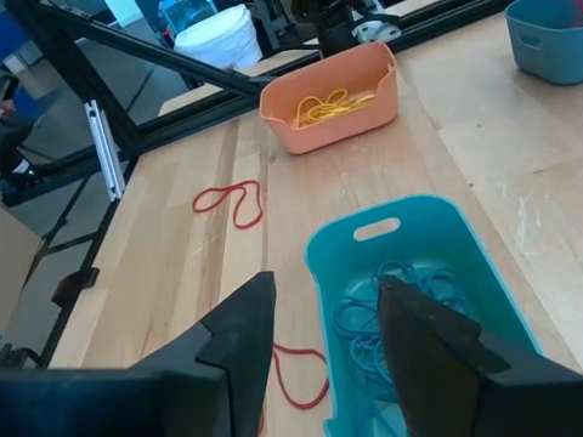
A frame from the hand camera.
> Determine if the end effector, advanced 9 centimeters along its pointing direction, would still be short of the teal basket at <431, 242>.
Yes.
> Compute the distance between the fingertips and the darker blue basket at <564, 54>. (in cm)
37.3 centimeters.
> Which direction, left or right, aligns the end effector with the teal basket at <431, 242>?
Right.
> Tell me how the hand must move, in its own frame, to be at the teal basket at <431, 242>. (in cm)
8.8 centimeters to the right; 5.4 centimeters down; 15.8 centimeters forward.
